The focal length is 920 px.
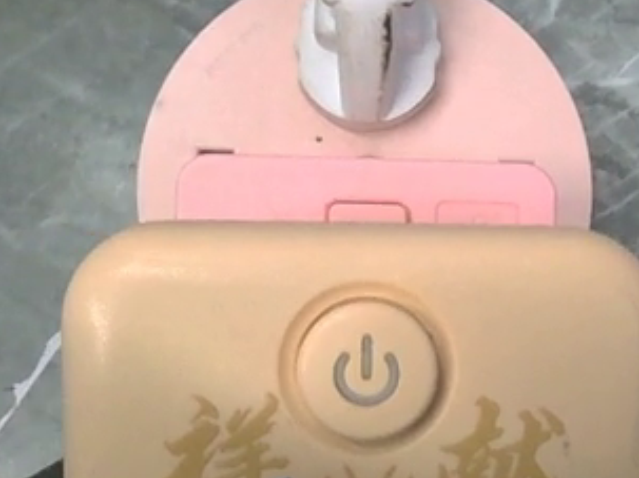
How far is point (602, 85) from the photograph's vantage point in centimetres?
23.3

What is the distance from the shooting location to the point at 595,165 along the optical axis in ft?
0.754

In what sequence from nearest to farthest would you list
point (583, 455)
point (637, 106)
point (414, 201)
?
point (583, 455), point (414, 201), point (637, 106)

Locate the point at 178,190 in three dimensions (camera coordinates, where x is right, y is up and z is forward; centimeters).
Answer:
(-2.8, 1.0, 19.1)

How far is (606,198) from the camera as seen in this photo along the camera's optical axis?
228 millimetres

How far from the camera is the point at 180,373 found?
0.088m

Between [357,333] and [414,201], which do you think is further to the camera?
[414,201]

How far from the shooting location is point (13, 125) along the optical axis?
0.814 ft

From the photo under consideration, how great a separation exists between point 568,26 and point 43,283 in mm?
150

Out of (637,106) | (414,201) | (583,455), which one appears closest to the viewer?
(583,455)

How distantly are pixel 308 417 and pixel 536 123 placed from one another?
13.0 centimetres

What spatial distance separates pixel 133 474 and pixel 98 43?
0.183 meters

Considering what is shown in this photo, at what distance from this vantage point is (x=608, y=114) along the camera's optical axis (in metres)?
0.232

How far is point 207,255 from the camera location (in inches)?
3.53

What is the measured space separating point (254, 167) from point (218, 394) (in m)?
0.108

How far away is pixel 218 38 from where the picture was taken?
0.208m

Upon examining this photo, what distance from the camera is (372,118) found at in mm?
193

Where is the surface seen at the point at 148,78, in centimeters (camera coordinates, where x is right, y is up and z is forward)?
(-4.4, 4.1, 24.6)

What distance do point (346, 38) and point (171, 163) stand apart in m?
0.048

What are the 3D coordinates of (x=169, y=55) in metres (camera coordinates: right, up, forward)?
(-0.038, 0.047, 0.247)

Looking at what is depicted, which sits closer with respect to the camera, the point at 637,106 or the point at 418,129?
the point at 418,129
